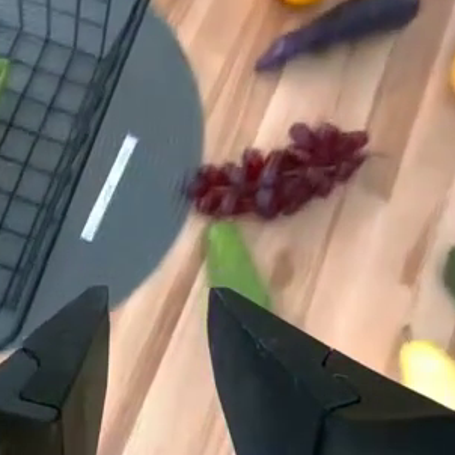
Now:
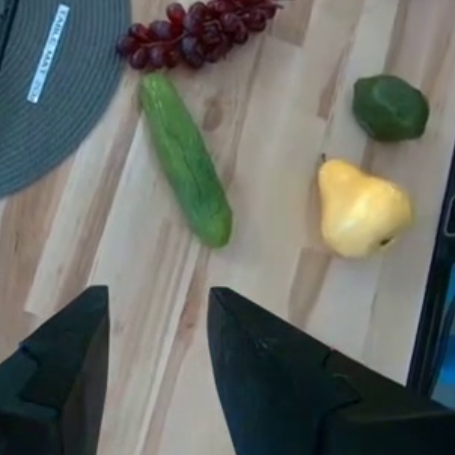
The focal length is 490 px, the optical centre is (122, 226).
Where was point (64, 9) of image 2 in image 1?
[131, 141]
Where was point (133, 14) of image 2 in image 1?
[205, 151]
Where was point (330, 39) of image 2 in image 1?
[422, 195]
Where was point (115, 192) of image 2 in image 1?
[165, 350]
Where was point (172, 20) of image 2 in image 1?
[248, 166]
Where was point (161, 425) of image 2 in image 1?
out of view
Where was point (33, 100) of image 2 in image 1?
[88, 238]
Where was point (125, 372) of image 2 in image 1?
out of view
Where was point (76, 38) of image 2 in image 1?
[140, 173]
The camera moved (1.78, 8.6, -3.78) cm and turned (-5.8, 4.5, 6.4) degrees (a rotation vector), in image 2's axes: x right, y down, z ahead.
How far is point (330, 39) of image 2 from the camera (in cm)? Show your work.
In image 1: (422, 195)
Lens distortion: small
Corrected for the turn = (422, 195) rotated by (5.8, -4.5, -6.4) degrees = (368, 117)
Disparity in y = 117 - 39 = 78 px
Pixels from centre = 117 - 226 = -109 px
Depth = (focal length * move down - pixels from centre * move ahead) / disparity = (490 * 8.6 - (-109) * (-3.78)) / 78 = (4214 - 412.02) / 78 = 3801.98 / 78 = 48.7 cm
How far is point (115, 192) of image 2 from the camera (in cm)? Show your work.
In image 1: (165, 350)
Lens distortion: small
Corrected for the turn = (165, 350) rotated by (5.8, -4.5, -6.4) degrees = (136, 295)
Disparity in y = 295 - 192 = 103 px
Pixels from centre = 295 - 226 = 69 px
Depth = (focal length * move down - pixels from centre * move ahead) / disparity = (490 * 8.6 - 69 * (-3.78)) / 103 = (4214 - (-260.82)) / 103 = 4474.82 / 103 = 43.4 cm
